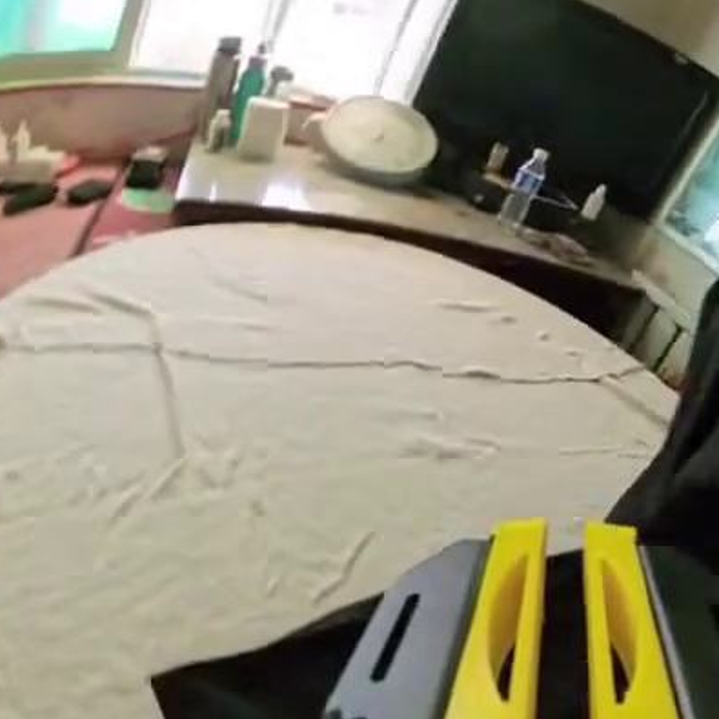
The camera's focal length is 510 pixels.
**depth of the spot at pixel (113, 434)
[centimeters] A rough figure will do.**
62 cm

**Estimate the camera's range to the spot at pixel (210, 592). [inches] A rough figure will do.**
18 in

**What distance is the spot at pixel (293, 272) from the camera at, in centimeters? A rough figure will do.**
110 cm

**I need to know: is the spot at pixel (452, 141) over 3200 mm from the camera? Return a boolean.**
False

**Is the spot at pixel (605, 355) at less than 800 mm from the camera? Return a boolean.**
False

